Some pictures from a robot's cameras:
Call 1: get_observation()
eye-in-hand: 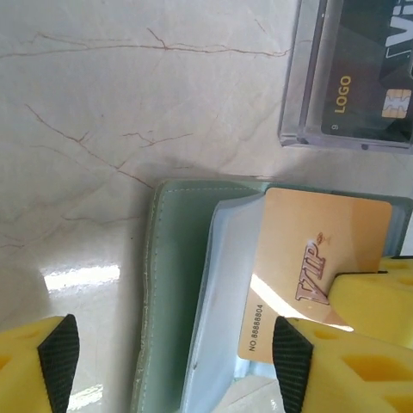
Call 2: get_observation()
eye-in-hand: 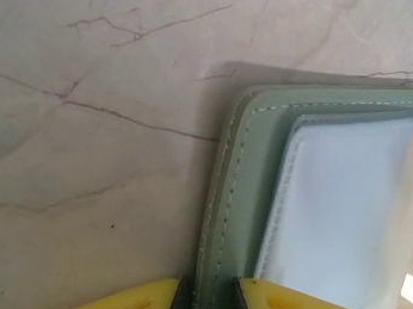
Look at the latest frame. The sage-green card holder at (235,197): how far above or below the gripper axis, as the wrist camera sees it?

Viewed through the wrist-mounted camera, the sage-green card holder at (235,197) is displaced vertically from the gripper's boresight by 0.9 inches up.

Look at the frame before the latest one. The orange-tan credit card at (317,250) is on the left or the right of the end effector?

The orange-tan credit card at (317,250) lies to the gripper's right.

